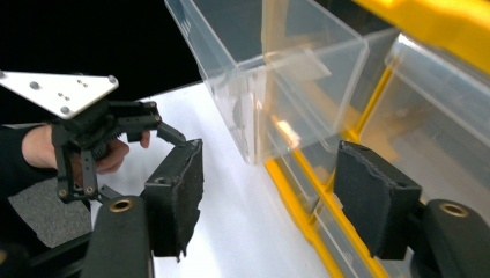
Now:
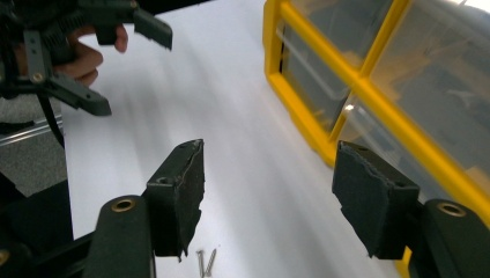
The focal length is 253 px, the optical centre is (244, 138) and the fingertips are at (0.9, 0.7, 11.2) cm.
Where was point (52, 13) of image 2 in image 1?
[100, 135]
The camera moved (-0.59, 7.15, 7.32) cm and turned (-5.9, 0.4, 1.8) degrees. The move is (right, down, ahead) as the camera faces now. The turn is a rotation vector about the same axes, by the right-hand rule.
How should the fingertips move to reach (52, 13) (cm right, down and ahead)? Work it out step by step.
Match in image 1: (100, 135)
Lens distortion: small
With the camera's turn undone = (100, 135) rotated by (5.9, -0.4, -1.8) degrees = (96, 113)
Shift in y = 113 − 13 = 100 px
Pixels from centre = 113 − 138 = -25 px
Depth = (focal length × move down − pixels from centre × move ahead) / shift = (253 × 7.15 − (-25) × 7.32) / 100 = (1808.95 − (-183)) / 100 = 1991.95 / 100 = 19.9 cm
Right of the camera ≈ -15.3 cm
Down from the camera ≈ -10.0 cm
Offset = (right, down, depth) − fingertips = (-15.3, -10.0, 19.9) − (0.9, 0.7, 11.2) = (-16.2, -10.7, 8.7) cm
Would the fingertips close on that exact spot? no
